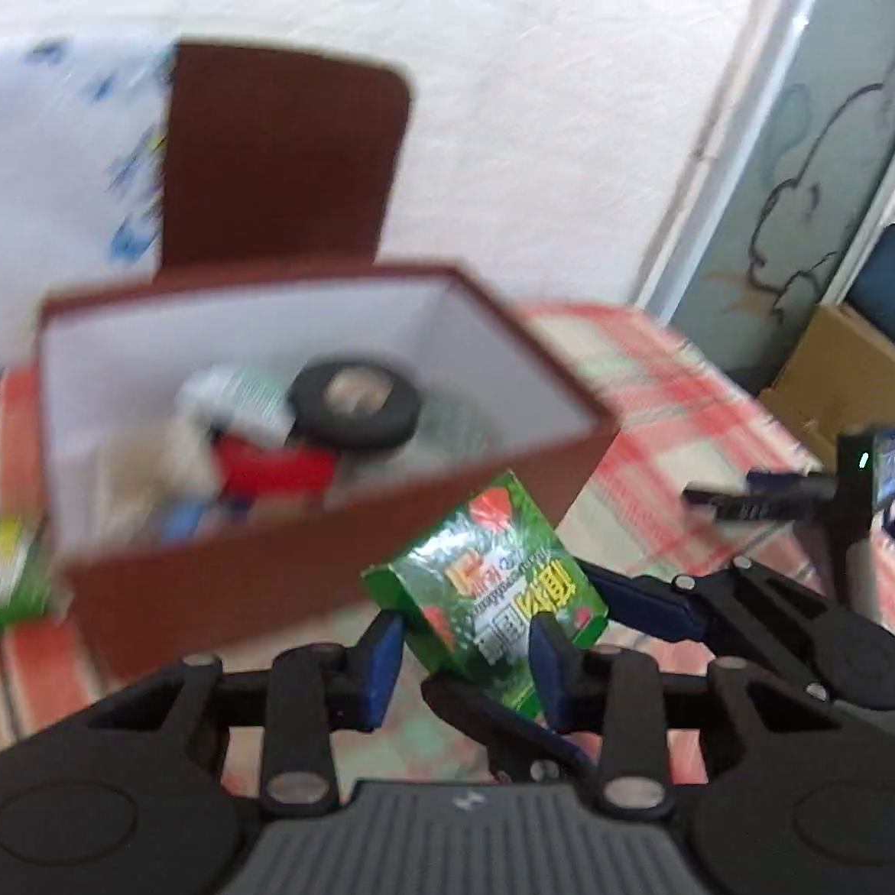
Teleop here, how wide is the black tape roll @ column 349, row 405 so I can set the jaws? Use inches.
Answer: 2.9 inches
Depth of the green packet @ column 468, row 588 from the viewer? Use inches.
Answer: 5.9 inches
